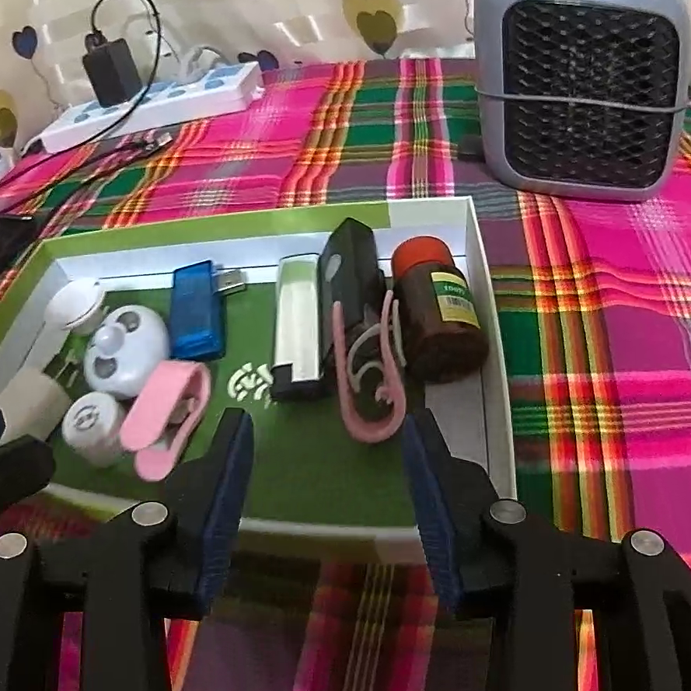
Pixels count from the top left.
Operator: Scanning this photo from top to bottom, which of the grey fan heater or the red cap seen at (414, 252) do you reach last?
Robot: the red cap
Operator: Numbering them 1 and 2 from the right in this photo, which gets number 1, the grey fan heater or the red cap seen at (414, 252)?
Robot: the grey fan heater
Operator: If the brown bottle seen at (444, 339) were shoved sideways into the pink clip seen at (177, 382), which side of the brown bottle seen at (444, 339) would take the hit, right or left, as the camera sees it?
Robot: left
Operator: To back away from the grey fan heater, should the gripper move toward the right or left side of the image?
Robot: left
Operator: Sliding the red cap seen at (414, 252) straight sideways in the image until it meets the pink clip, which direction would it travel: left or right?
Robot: left
